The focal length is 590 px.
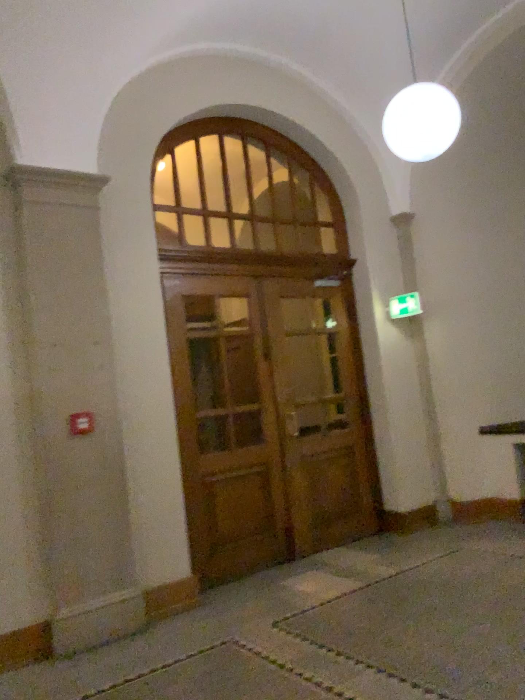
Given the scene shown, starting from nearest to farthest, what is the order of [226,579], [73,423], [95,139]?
[73,423], [95,139], [226,579]

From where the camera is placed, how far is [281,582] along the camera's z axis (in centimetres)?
472

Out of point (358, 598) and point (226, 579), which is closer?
point (358, 598)

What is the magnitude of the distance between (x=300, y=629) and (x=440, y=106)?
3466 millimetres

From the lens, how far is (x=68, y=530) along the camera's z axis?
3.94 m

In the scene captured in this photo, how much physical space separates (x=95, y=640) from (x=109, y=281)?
251 cm

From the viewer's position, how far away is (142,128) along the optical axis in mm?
4781

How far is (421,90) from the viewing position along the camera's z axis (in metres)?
3.81

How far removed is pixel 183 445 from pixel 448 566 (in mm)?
2343

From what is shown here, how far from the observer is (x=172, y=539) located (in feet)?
14.7

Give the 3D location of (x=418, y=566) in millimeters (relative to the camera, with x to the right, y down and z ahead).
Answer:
(1275, 1815, 4758)

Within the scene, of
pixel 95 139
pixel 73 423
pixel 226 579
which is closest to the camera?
pixel 73 423

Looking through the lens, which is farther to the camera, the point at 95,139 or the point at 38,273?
the point at 95,139

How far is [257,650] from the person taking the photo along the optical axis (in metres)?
3.52

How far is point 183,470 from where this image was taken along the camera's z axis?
486cm

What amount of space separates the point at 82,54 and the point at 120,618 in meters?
3.94

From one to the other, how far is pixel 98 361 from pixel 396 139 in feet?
8.37

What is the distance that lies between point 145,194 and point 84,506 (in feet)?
8.06

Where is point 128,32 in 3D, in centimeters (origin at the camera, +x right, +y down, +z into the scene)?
(-97, -227, 430)

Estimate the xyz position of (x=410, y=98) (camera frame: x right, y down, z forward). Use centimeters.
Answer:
(96, -157, 376)

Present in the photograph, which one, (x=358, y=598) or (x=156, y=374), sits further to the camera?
(x=156, y=374)

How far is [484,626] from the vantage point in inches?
139

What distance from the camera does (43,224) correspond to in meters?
4.12
